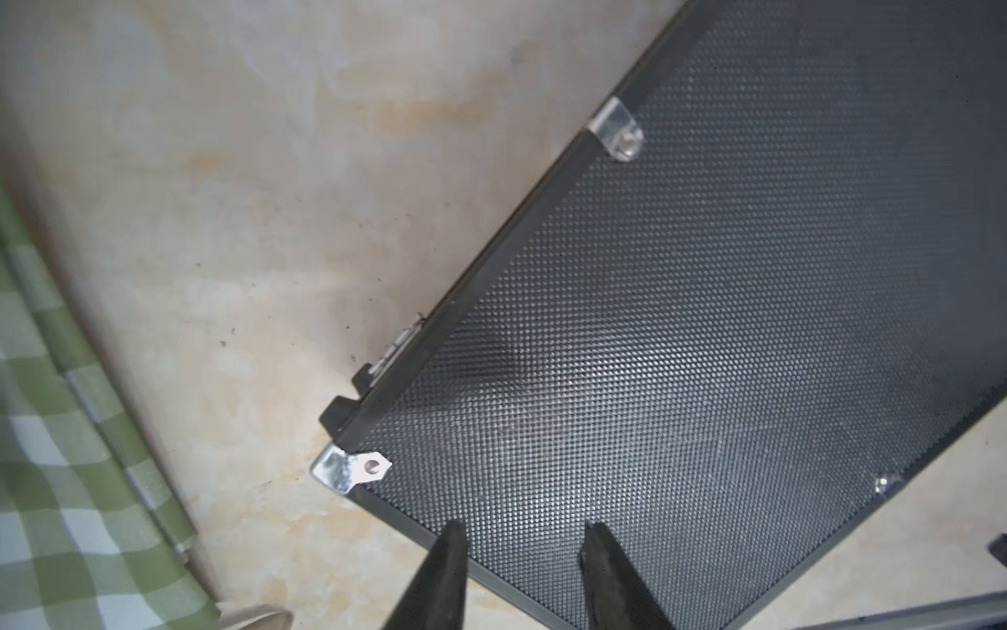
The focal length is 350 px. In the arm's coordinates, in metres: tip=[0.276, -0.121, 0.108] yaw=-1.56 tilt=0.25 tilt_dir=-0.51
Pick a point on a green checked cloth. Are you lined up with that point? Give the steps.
Green checked cloth: at (96, 530)
Spot straight below the gripper: (497, 447)
Gap right in the image ≈ -0.185 m
Gap up in the image ≈ -0.055 m
Image right, in the arm's axes = (cos(yaw), sin(yaw)) = (cos(-1.56), sin(-1.56)) = (0.011, -1.000)
Image up, in the arm's axes = (-sin(yaw), cos(yaw)) = (1.000, 0.011)
Move = gap right × image right + gap up × image up = -0.185 × (0.011, -1.000) + (-0.055) × (1.000, 0.011) = (-0.057, 0.184) m
Goal = tip + move = (0.276, -0.121) + (-0.057, 0.184) = (0.219, 0.063) m
Distance to move = √((-0.057)² + 0.184²) = 0.193 m
Lined up (within 0.02 m)? 0.193 ≥ 0.02, so no
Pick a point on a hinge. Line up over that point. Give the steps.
Hinge: at (613, 125)
Spot straight below the gripper: (497, 447)
Gap right in the image ≈ 0.034 m
Gap up in the image ≈ 0.099 m
Image right, in the arm's axes = (cos(yaw), sin(yaw)) = (cos(-1.56), sin(-1.56)) = (0.011, -1.000)
Image up, in the arm's axes = (-sin(yaw), cos(yaw)) = (1.000, 0.011)
Move = gap right × image right + gap up × image up = 0.034 × (0.011, -1.000) + 0.099 × (1.000, 0.011) = (0.099, -0.033) m
Goal = tip + move = (0.276, -0.121) + (0.099, -0.033) = (0.375, -0.154) m
Distance to move = √(0.099² + (-0.033)²) = 0.104 m
Lined up before moving (within 0.02 m)? 0.104 ≥ 0.02, so no
